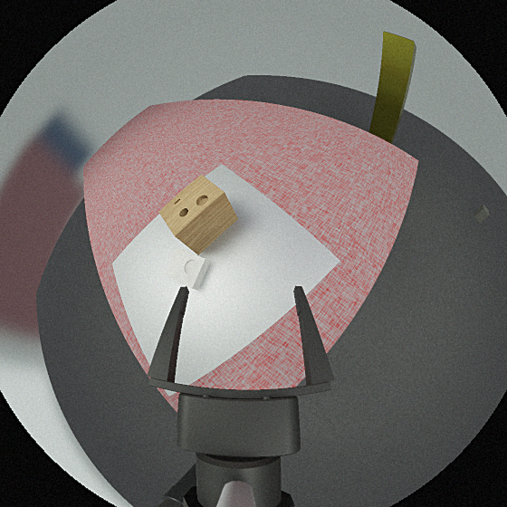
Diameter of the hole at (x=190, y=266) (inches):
1
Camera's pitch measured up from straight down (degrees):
24
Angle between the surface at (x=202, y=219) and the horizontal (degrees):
90
